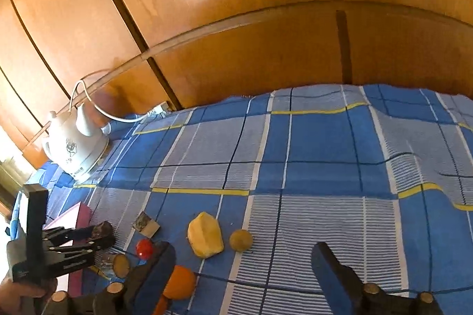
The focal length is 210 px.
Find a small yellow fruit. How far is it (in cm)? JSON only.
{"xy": [240, 239], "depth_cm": 21.0}
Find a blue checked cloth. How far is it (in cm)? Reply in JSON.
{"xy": [410, 183], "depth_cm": 18.1}
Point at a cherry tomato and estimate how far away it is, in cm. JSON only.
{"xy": [143, 249], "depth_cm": 23.5}
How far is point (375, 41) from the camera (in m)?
0.255
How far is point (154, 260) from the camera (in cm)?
8.7
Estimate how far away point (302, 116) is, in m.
0.314
